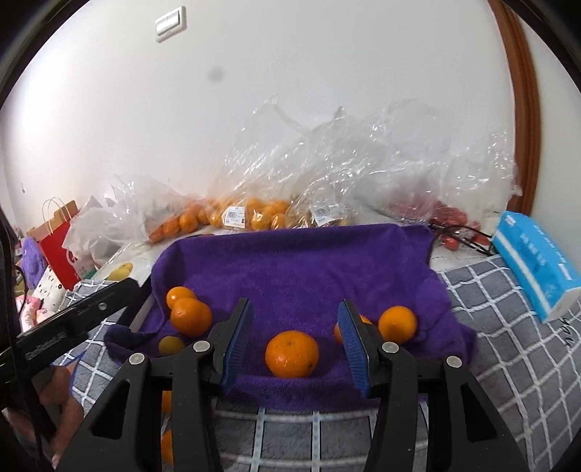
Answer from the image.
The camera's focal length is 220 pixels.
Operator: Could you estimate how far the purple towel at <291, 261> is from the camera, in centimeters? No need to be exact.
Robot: It's 29 cm away.
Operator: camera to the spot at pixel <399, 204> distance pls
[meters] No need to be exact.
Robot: I'd estimate 0.29 m.
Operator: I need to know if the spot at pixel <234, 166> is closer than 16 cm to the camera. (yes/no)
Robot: no
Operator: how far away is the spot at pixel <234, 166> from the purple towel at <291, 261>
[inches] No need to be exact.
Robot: Just about 8 in.
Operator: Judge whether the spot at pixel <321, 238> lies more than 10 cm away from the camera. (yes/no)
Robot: yes
